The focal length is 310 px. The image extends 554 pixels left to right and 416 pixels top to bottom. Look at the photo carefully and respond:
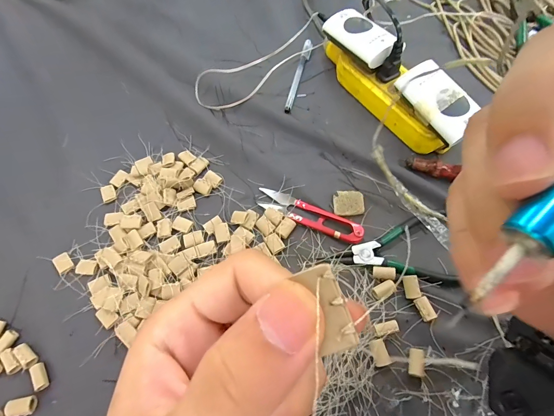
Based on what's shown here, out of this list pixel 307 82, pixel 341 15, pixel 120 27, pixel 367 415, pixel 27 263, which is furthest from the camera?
pixel 120 27

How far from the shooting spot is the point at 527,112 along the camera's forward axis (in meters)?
0.065

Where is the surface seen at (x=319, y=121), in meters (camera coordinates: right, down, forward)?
(0.053, -0.106, 0.384)

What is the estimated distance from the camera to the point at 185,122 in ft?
1.304

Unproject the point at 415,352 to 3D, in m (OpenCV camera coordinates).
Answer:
(0.115, 0.120, 0.257)

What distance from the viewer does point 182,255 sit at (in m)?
0.310

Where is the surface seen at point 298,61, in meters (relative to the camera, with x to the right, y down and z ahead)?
(0.030, -0.206, 0.435)

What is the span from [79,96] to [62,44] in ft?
0.400

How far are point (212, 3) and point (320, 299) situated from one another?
57.1cm

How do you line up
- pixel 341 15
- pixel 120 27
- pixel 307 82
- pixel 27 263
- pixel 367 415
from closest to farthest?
pixel 367 415
pixel 27 263
pixel 341 15
pixel 307 82
pixel 120 27

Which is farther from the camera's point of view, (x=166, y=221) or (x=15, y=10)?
(x=15, y=10)

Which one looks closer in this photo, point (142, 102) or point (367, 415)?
point (367, 415)

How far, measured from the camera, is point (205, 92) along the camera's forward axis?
1.353 ft

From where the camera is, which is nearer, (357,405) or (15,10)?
(357,405)

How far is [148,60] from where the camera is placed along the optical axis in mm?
442

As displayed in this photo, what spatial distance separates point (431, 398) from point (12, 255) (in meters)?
0.419

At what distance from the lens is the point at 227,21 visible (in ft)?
1.585

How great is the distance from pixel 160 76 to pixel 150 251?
0.256 metres

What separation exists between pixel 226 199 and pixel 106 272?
14.0 centimetres

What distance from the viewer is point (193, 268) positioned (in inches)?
11.96

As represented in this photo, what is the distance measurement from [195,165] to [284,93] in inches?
6.19

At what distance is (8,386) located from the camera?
272mm

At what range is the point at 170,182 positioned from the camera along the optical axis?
0.339 meters
